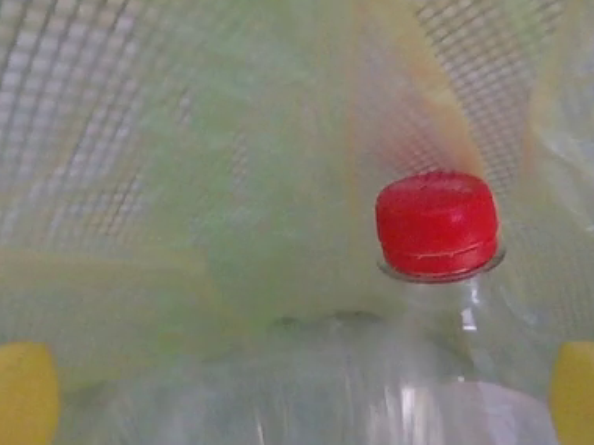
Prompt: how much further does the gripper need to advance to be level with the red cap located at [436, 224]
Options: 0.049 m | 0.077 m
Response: 0.049 m

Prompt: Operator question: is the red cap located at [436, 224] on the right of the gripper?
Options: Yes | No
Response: Yes

